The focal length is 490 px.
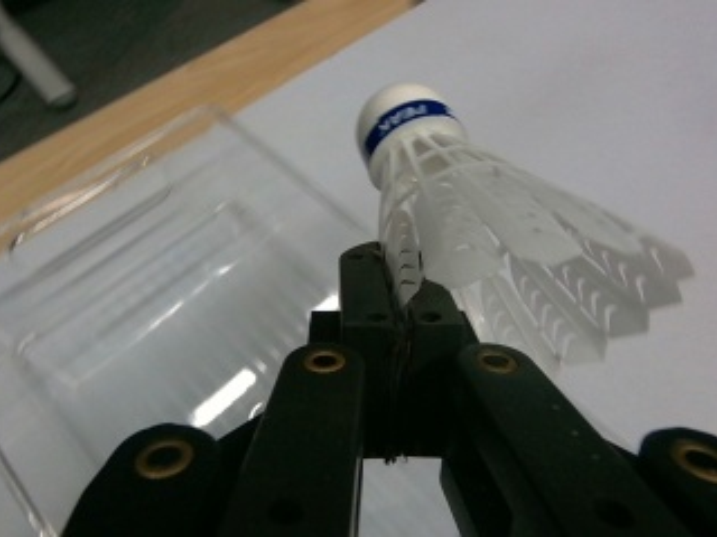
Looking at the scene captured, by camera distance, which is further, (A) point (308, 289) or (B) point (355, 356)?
(A) point (308, 289)

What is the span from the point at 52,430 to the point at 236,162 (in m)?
0.19

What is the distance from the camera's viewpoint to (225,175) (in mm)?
322

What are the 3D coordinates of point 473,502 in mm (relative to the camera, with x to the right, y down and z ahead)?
(17, 34, 71)

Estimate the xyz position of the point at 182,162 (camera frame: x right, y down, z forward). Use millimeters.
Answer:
(-121, -73, 327)

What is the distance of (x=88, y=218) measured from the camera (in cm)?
30.0

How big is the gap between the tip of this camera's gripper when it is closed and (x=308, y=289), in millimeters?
172

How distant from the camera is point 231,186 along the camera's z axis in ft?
1.04

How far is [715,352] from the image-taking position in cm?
27.7

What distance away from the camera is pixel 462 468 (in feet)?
0.25

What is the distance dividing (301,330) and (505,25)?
323mm

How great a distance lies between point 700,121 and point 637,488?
0.41 metres

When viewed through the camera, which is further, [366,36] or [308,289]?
[366,36]

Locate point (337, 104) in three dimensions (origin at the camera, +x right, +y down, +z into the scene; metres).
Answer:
(-0.016, -0.123, 0.362)

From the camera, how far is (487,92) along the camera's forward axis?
375 mm

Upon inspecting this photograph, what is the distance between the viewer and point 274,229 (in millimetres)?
302

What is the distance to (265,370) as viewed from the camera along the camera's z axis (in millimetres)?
257

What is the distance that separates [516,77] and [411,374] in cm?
36.5

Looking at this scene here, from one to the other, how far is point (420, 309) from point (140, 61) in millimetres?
1507

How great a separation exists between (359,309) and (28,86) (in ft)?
5.07

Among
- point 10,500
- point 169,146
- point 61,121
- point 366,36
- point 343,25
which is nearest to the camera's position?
point 10,500

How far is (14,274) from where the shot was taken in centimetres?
27.8

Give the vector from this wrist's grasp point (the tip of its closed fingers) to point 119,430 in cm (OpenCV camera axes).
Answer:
(-12.4, 7.4, 12.3)

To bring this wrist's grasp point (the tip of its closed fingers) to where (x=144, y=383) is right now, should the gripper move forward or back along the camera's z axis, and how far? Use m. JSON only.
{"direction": "forward", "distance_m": 0.136}

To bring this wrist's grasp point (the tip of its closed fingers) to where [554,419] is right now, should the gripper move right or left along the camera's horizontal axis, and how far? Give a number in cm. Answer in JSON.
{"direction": "right", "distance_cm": 2.1}

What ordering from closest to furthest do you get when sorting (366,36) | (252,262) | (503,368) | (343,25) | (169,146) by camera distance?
1. (503,368)
2. (252,262)
3. (169,146)
4. (366,36)
5. (343,25)

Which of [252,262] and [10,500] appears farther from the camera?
[252,262]
